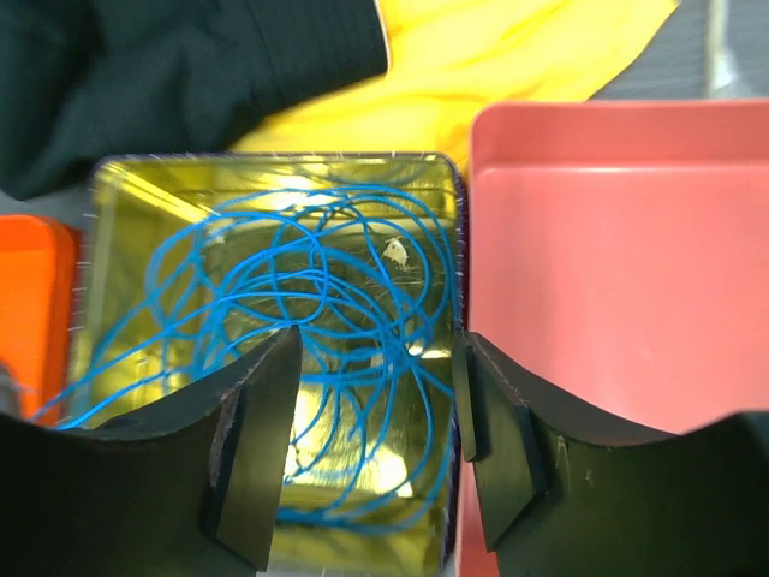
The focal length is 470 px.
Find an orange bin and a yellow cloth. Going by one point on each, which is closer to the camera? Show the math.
Orange bin: at (30, 309), depth ≈ 27.5 cm
Yellow cloth: at (465, 54), depth ≈ 23.0 cm
Depths: 23.0 < 27.5
Answer: yellow cloth
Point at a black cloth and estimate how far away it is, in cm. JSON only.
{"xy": [105, 77], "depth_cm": 22.2}
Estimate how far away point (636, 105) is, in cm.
19.1
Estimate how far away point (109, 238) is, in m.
0.222
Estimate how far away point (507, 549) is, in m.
0.094
